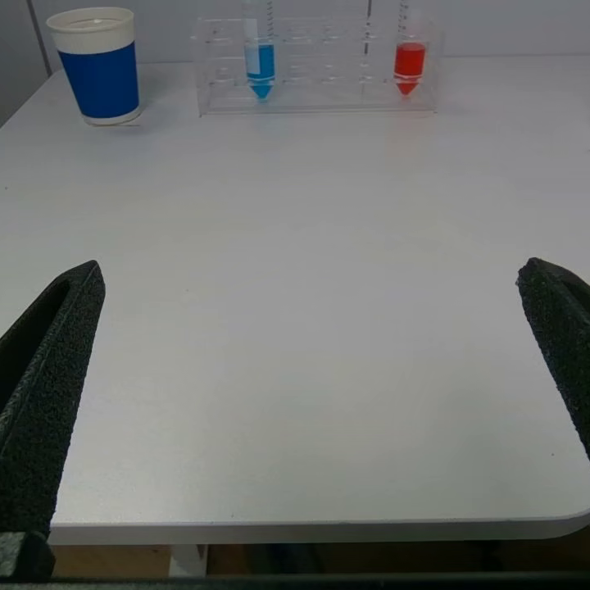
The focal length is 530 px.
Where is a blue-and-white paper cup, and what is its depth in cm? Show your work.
Pixel: (93, 31)
Edges: (65, 68), (135, 63)
Size in the image = sqrt((135 - 65)^2 + (68 - 63)^2) = 70 px
True size ≈ 6.5 cm
Depth = focal length * true size / size in the image = 530 * 6.5 / 70 = 49.2 cm
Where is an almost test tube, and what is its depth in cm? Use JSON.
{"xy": [260, 56], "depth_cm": 53.5}
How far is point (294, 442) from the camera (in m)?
0.247
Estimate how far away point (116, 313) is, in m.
0.319
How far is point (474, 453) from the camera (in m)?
0.240
